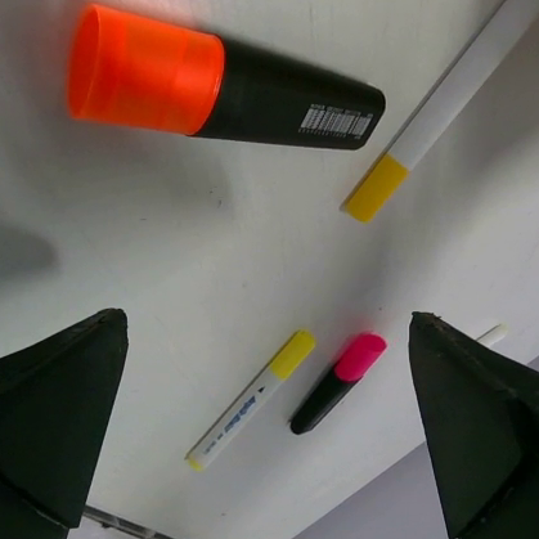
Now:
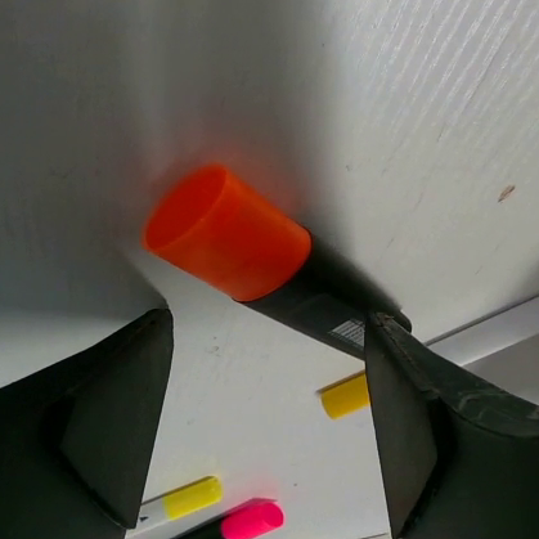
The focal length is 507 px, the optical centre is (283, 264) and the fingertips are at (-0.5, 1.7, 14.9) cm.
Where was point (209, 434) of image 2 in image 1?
[269, 290]
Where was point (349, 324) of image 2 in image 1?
[313, 113]
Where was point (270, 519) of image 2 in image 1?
[374, 346]
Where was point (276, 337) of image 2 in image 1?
[265, 166]
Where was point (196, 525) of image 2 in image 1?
[316, 379]
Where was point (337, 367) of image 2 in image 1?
[343, 172]
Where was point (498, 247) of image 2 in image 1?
out of view
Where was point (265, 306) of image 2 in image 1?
[218, 130]
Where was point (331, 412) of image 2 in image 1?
[362, 217]
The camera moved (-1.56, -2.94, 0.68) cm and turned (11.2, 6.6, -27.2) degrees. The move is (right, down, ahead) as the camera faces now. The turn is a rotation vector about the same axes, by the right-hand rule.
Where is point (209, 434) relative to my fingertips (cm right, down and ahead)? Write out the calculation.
In image 1: (269, 290)
Lens distortion: small
Without the rotation = (269, 290) rotated by (-11.2, -6.6, 27.2) degrees = (176, 365)
Shift in y = 365 - 434 = -69 px
Pixels from centre = 365 - 264 = 101 px
Depth = (focal length * move down - pixels from centre * move ahead) / shift = (507 * (-2.94) - 101 * 0.68) / (-69) = (-1490.58 - 68.68) / (-69) = -1559.26 / (-69) = 22.6 cm
Right of the camera = (x - centre x) * depth / focal length = (209 - 283) * 22.6 / 507 = -3.3 cm
Down from the camera = (y - centre y) * depth / focal length = (434 - 264) * 22.6 / 507 = 7.6 cm
From the fingertips = (right, down, depth) - fingertips = (-3.3, 7.6, 22.6) - (-0.5, 1.7, 14.9) = (-2.8, 5.9, 7.7) cm
Between the fingers? no
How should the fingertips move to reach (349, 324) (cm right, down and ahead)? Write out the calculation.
In image 1: (313, 113)
Lens distortion: small
Without the rotation = (313, 113) rotated by (-11.2, -6.6, 27.2) degrees = (297, 229)
Shift in y = 229 - 324 = -95 px
Pixels from centre = 229 - 264 = -35 px
Depth = (focal length * move down - pixels from centre * move ahead) / shift = (507 * (-2.94) - (-35) * 0.68) / (-95) = (-1490.58 - (-23.8)) / (-95) = -1466.78 / (-95) = 15.4 cm
Right of the camera = (x - centre x) * depth / focal length = (349 - 283) * 15.4 / 507 = 2.0 cm
Down from the camera = (y - centre y) * depth / focal length = (324 - 264) * 15.4 / 507 = 1.8 cm
From the fingertips = (right, down, depth) - fingertips = (2.0, 1.8, 15.4) - (-0.5, 1.7, 14.9) = (2.5, 0.1, 0.5) cm
Between the fingers? maybe
